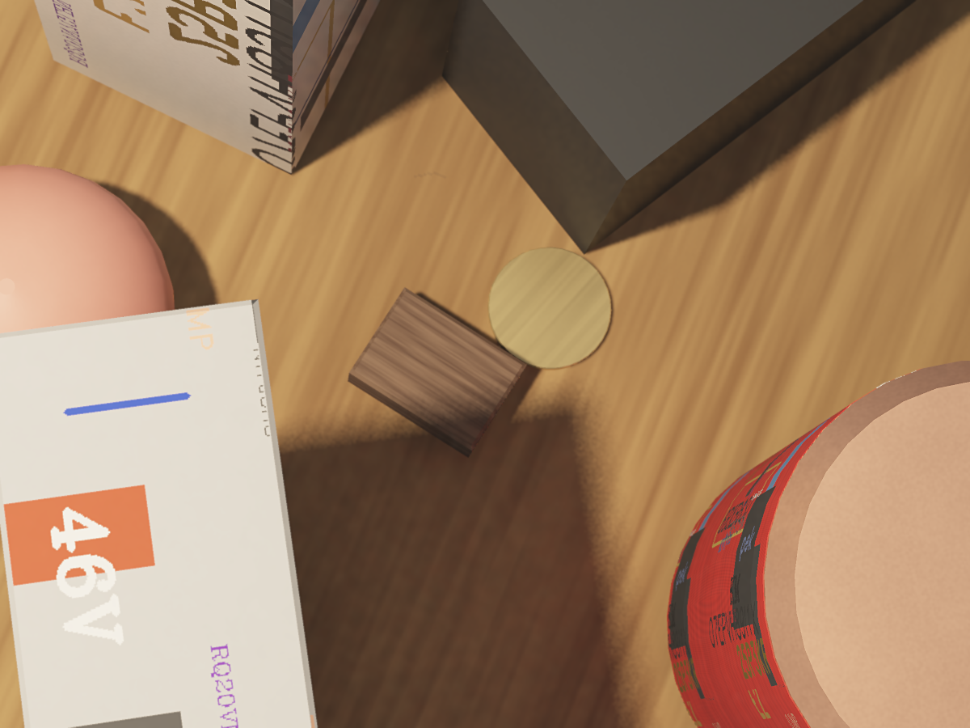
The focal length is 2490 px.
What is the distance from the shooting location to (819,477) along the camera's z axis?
0.391 m

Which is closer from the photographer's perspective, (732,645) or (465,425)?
(732,645)

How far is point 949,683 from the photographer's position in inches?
15.22

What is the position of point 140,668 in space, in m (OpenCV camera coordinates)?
(-0.045, 0.039, 0.322)

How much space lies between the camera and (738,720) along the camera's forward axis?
44.2 cm

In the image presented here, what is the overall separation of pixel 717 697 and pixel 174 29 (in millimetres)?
154

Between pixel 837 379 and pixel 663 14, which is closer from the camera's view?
pixel 663 14

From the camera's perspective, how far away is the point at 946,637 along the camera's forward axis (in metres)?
0.388

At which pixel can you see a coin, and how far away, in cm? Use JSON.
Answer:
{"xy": [549, 308], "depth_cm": 50.2}

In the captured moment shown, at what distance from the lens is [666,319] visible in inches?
19.89

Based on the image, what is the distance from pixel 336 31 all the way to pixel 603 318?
83mm

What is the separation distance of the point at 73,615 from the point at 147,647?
0.011 m

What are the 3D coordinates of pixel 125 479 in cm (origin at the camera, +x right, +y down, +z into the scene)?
(-4.7, 1.5, 32.6)

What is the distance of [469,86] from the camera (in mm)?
496

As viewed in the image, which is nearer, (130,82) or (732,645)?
(732,645)

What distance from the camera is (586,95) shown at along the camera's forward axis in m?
0.445

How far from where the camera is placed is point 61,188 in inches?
17.83

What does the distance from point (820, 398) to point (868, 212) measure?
4.0 centimetres
